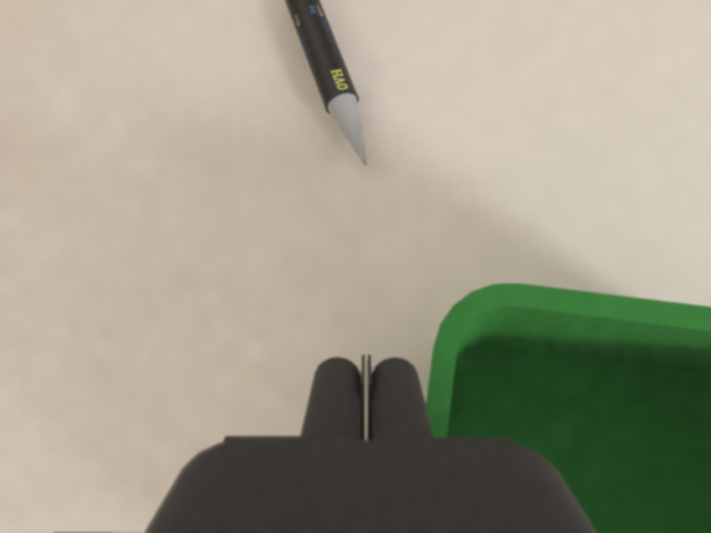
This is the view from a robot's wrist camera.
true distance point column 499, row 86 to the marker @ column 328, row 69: 7.6 cm
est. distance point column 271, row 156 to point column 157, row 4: 11.1 cm
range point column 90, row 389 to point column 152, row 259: 6.2 cm
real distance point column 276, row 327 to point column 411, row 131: 10.4 cm
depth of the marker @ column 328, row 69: 24.0 cm
